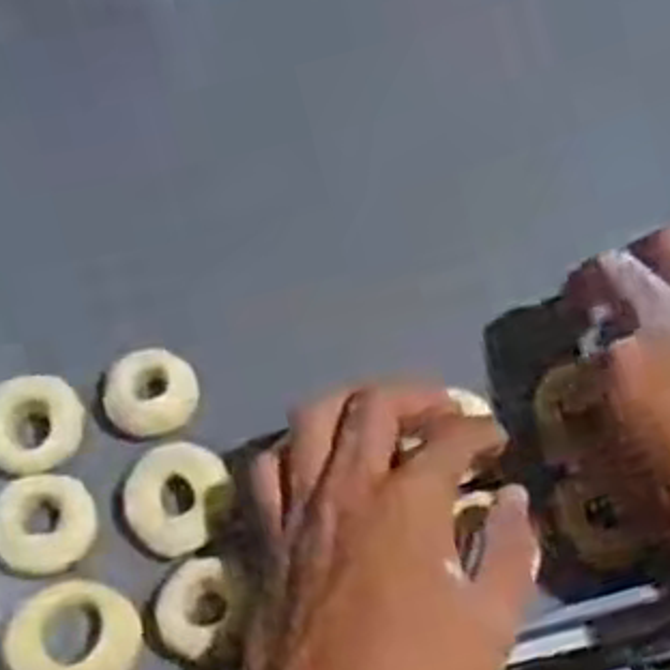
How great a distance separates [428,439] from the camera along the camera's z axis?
1.607 feet

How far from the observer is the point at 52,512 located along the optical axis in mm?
543

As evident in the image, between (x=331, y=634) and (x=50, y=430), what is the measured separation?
0.576ft

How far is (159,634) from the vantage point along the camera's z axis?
52.2cm

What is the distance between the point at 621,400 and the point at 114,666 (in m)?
0.235

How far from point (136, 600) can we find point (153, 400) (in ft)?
0.280

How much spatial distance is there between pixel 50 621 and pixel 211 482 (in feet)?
0.285

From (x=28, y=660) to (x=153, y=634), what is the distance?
0.050 m

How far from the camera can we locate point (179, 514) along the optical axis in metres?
0.544

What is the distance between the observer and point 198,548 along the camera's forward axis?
1.762 ft

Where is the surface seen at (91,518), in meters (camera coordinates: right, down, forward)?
(-0.103, 0.079, 0.544)

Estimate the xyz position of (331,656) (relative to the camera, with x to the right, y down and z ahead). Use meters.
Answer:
(-0.001, 0.113, 0.440)

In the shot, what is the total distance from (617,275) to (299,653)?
0.606 feet

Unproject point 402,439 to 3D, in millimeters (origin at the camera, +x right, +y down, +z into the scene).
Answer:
(26, 40, 480)

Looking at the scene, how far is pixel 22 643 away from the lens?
1.715 ft

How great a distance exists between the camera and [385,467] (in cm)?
46.5

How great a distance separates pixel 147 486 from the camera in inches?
21.55

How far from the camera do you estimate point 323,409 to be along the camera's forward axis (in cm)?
49.0
